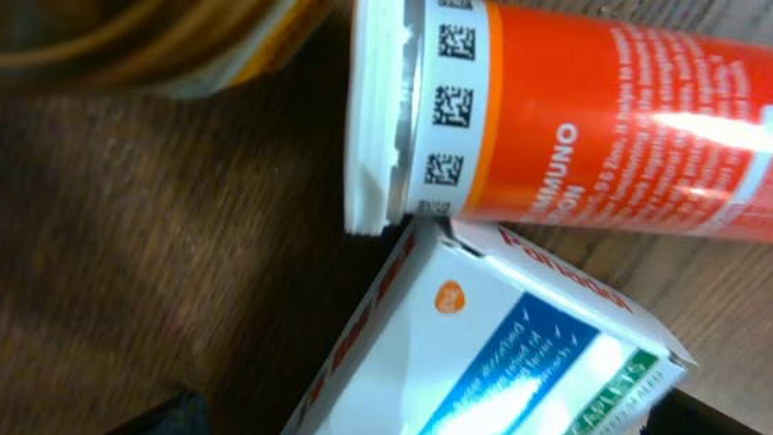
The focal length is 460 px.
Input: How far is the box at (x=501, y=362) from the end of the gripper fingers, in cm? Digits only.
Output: 3.1
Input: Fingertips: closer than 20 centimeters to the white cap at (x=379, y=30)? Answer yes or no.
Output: yes
